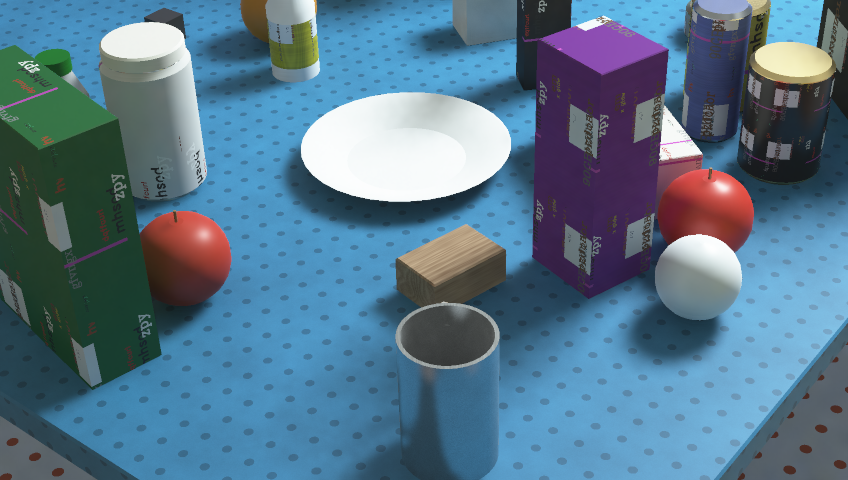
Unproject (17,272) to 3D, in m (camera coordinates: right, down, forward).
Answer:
(-0.313, 0.025, 1.023)

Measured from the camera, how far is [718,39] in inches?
47.08

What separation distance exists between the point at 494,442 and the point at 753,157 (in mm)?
435

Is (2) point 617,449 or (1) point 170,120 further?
(1) point 170,120

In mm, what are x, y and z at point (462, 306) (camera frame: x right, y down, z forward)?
(26, 45, 897)

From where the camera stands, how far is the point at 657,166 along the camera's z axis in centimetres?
104.1

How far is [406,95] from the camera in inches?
51.74

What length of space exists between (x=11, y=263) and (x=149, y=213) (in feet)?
0.605

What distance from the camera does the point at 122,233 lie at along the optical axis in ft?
3.119

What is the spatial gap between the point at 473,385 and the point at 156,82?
0.441m

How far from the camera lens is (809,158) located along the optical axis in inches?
46.61

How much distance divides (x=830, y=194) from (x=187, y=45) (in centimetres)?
70.2

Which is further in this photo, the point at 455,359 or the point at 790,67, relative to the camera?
the point at 790,67

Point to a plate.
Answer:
[406, 146]

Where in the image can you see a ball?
[698, 277]

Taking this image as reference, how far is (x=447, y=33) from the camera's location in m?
1.466

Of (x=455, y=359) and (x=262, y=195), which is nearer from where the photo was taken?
(x=455, y=359)

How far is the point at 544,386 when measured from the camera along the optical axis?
0.986m

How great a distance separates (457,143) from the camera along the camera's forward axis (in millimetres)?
1266
